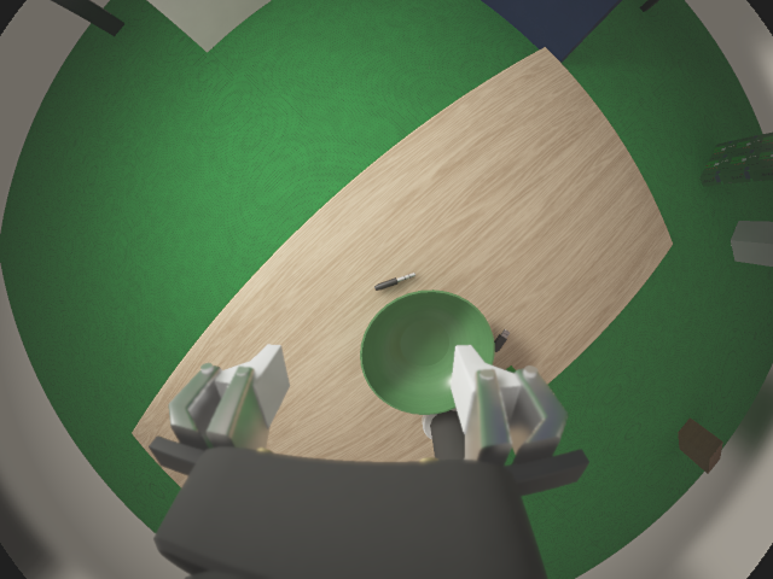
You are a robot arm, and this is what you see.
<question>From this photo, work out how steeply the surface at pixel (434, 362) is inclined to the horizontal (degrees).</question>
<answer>4</answer>
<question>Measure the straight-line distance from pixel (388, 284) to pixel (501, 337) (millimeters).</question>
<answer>207</answer>
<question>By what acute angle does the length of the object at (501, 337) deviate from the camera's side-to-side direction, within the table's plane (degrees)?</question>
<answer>58</answer>
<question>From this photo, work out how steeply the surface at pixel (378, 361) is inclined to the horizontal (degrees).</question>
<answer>49</answer>
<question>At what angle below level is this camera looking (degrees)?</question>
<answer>81</answer>
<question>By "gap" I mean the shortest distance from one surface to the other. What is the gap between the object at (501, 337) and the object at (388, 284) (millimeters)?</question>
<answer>172</answer>
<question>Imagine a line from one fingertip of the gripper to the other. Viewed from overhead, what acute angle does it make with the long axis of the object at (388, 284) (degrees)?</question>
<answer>19</answer>
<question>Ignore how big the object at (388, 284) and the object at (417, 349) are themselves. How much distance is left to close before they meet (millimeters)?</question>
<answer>32</answer>
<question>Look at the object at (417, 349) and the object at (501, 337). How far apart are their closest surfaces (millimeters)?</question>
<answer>37</answer>
